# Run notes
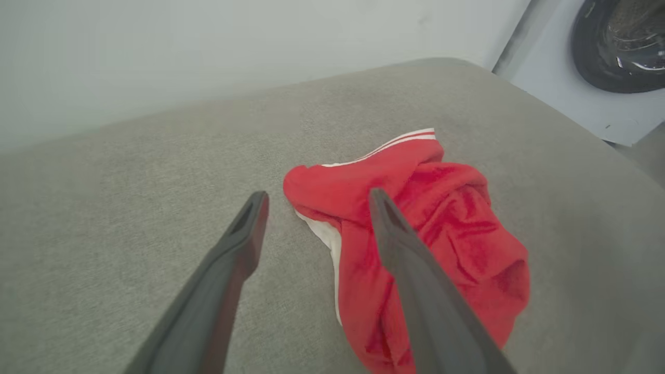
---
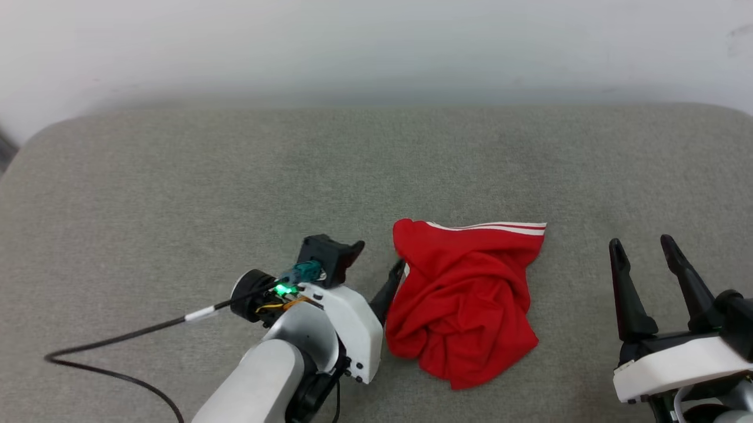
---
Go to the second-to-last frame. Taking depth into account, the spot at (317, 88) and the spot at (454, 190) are 30.9 centimetres apart.
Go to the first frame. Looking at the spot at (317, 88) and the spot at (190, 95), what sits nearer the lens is the spot at (317, 88).
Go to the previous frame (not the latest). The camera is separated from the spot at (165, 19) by 41.1 centimetres.
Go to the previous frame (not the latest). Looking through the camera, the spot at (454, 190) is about 17.1 centimetres away.
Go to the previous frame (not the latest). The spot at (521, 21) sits 90.9 centimetres from the camera.
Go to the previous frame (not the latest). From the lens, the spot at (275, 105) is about 37.1 centimetres away.
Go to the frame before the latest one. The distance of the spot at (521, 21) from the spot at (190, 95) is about 115.4 centimetres.
